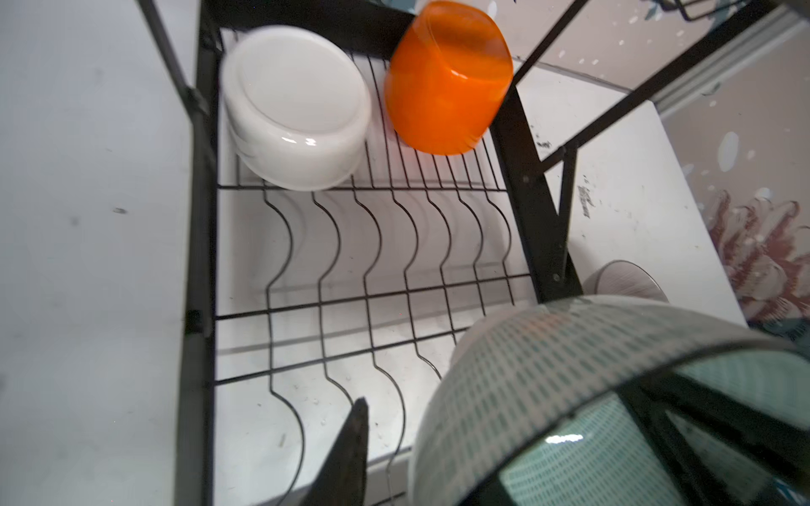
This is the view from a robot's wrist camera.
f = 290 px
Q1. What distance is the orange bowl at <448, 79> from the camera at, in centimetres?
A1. 22.8

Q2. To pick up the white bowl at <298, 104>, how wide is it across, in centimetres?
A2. 9.9

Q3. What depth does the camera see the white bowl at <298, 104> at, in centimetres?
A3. 19.5

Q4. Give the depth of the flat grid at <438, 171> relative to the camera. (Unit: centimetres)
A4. 29.5

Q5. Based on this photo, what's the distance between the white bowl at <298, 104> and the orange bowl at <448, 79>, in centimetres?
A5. 11.7

